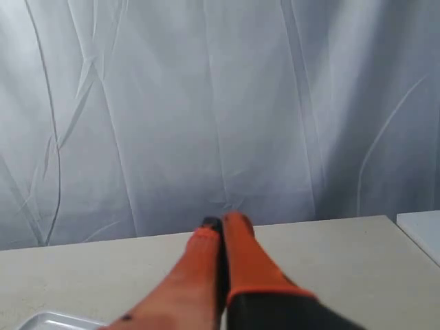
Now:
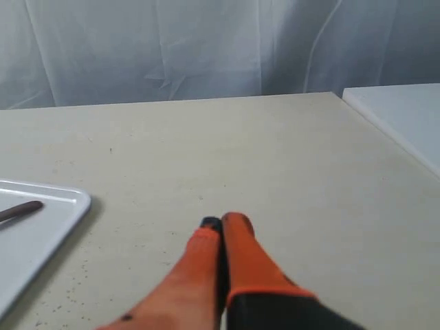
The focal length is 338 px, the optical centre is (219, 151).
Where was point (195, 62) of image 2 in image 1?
[252, 187]
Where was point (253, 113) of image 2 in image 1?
[308, 242]
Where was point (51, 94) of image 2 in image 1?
[132, 219]
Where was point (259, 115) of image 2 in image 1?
[314, 244]
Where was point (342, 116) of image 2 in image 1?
[396, 246]
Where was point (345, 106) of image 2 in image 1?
[399, 232]
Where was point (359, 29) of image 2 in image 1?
[404, 153]
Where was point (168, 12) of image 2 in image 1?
[229, 150]
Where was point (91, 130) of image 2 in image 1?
[167, 263]
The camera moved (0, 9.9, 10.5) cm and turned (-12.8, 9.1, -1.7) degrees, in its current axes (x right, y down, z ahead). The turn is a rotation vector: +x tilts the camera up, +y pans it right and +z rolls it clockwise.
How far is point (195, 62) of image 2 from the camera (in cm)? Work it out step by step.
Match in image 1: (252, 187)
Lens distortion: small
With the camera's turn undone = (252, 187) rotated by (12.8, -9.1, 1.7) degrees = (198, 111)
Parallax in y = 111 - 62 = 49 px
Pixels from centre = 111 - 151 = -40 px
Depth = (focal length * move down - pixels from centre * move ahead) / parallax = (338 * 9.9 - (-40) * 10.5) / 49 = (3346.2 - (-420)) / 49 = 3766.2 / 49 = 76.9 cm
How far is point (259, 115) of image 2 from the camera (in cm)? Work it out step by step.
Match in image 1: (314, 244)
Lens distortion: small
With the camera's turn undone = (314, 244) rotated by (12.8, -9.1, 1.7) degrees = (254, 166)
Parallax in y = 166 - 115 = 51 px
Pixels from centre = 166 - 151 = 15 px
Depth = (focal length * move down - pixels from centre * move ahead) / parallax = (338 * 9.9 - 15 * 10.5) / 51 = (3346.2 - 157.5) / 51 = 3188.7 / 51 = 62.5 cm
